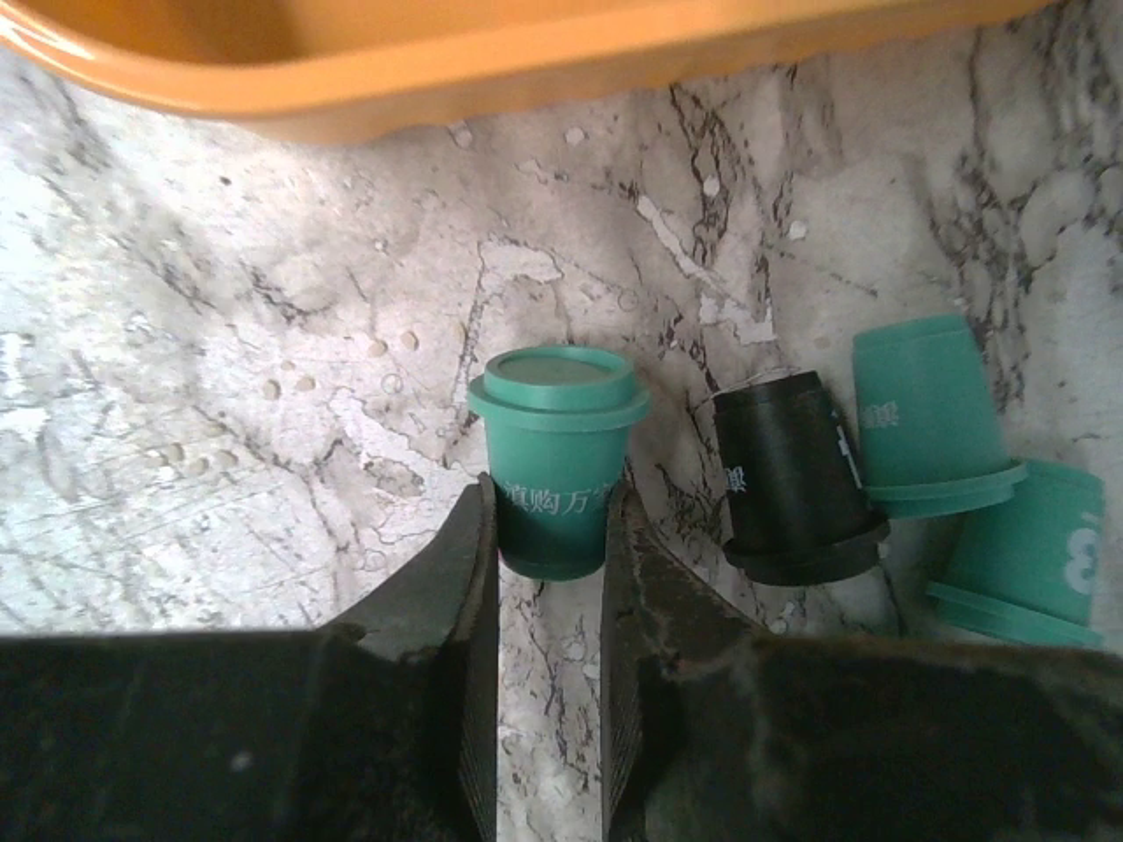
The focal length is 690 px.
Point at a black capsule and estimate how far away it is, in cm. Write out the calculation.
Location: (788, 485)
Endpoints: (786, 375), (811, 584)
Span in pixels = sqrt((811 - 786)**2 + (584 - 375)**2) = 210 px
True span ~ 4.5 cm
Depth = focal length * true span / span in pixels = 690 * 4.5 / 210 = 14.8 cm
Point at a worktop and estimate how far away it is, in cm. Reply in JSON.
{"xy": [262, 349], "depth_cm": 15.5}
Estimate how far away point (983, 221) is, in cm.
17.2
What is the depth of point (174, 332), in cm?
15.2
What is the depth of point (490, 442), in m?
0.137
